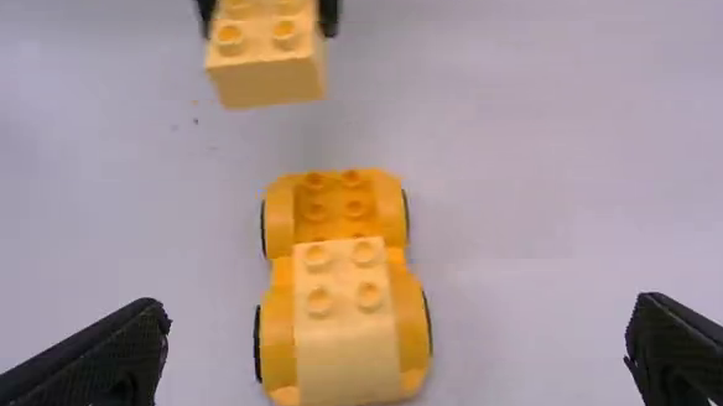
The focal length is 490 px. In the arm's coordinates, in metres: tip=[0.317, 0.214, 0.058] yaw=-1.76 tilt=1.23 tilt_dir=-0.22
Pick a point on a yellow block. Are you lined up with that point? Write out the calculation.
Yellow block: at (265, 50)
Going straight down, the gripper lands: below the picture
Gap right in the picture ≈ -0.041 m
Gap up in the picture ≈ 0.079 m
Picture right, in the arm's axes = (cos(yaw), sin(yaw)) = (cos(-1.76), sin(-1.76)) = (-0.188, -0.982)
Picture up, in the arm's axes = (-sin(yaw), cos(yaw)) = (0.982, -0.188)
Move = gap right × picture right + gap up × picture up = -0.041 × (-0.188, -0.982) + 0.079 × (0.982, -0.188) = (0.085, 0.025) m
Target = tip + move = (0.317, 0.214) + (0.085, 0.025) = (0.402, 0.239) m
Distance to move = √(0.085² + 0.025²) = 0.089 m
Lined up (within 0.02 m)? 0.089 ≥ 0.02, so no
